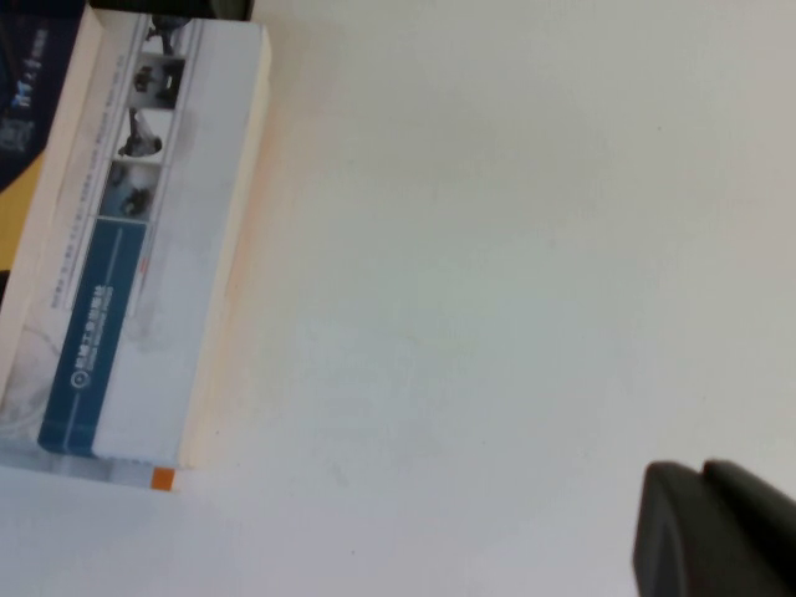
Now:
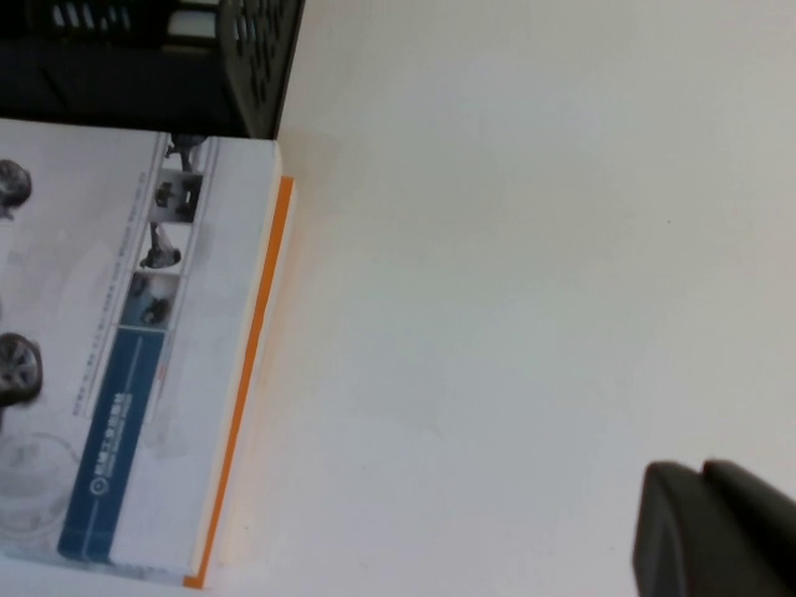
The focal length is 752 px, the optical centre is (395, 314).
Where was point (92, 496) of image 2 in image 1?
[73, 390]
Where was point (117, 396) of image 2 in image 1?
[97, 288]
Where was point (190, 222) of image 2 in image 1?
[172, 108]
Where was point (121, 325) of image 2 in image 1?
[99, 216]
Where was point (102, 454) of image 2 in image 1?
[83, 347]
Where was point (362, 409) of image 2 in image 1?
[351, 312]
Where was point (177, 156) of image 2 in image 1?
[158, 38]
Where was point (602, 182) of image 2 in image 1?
[605, 82]
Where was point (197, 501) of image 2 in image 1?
[182, 396]
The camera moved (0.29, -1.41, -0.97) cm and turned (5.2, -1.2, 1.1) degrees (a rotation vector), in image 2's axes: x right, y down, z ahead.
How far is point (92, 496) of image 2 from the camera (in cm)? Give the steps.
Match in image 1: (73, 390)
Lens distortion: small
Corrected for the turn = (73, 390) rotated by (-5.2, 1.2, -1.1) degrees = (89, 465)
Shift in y = 465 - 496 = -31 px
Pixels from centre = 465 - 314 = 151 px
Depth = (focal length * move down - pixels from centre * move ahead) / shift = (752 * (-1.41) - 151 * (-0.97)) / (-31) = (-1060.32 - (-146.47)) / (-31) = -913.85 / (-31) = 29.5 cm
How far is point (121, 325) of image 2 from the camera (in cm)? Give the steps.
Match in image 1: (99, 216)
Lens distortion: small
Corrected for the turn = (99, 216) rotated by (-5.2, 1.2, -1.1) degrees = (118, 291)
Shift in y = 291 - 325 = -34 px
Pixels from centre = 291 - 314 = -23 px
Depth = (focal length * move down - pixels from centre * move ahead) / shift = (752 * (-1.41) - (-23) * (-0.97)) / (-34) = (-1060.32 - 22.31) / (-34) = -1082.63 / (-34) = 31.8 cm
